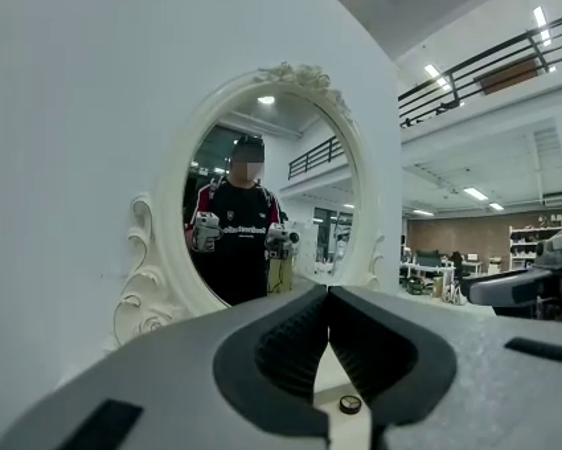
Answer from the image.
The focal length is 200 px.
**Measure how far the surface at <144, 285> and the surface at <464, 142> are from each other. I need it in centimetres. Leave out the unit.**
297.1

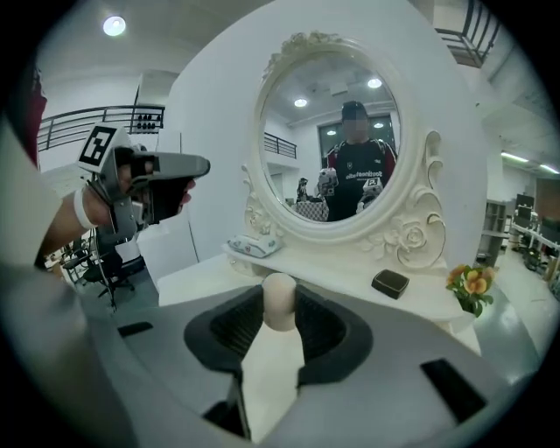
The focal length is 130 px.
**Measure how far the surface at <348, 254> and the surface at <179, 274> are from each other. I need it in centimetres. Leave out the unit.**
64.5

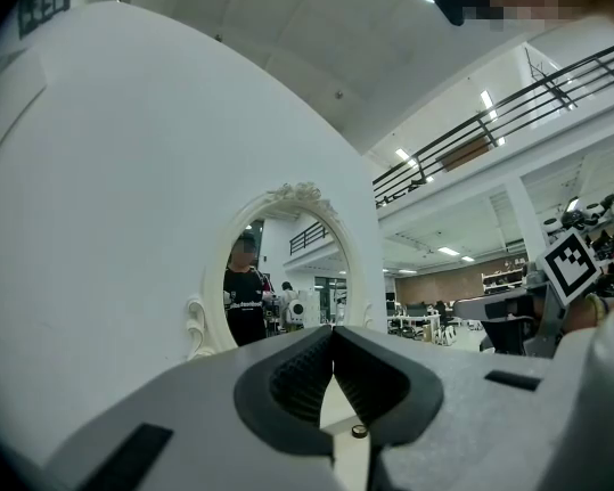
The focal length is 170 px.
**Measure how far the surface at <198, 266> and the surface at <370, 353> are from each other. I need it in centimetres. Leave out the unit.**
46.4

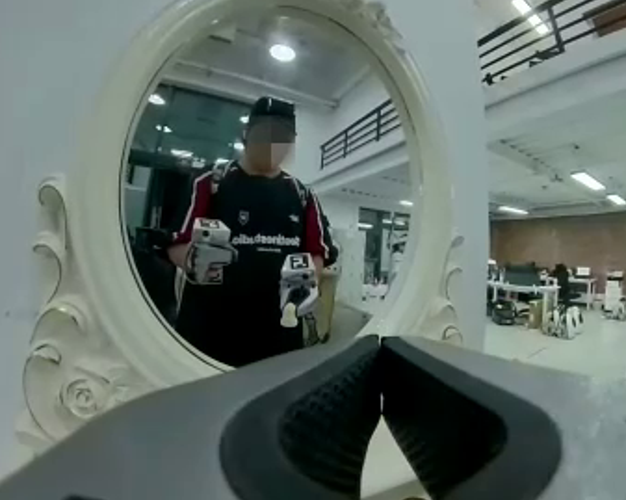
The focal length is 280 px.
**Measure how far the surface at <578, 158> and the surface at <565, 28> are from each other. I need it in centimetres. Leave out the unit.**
207.9

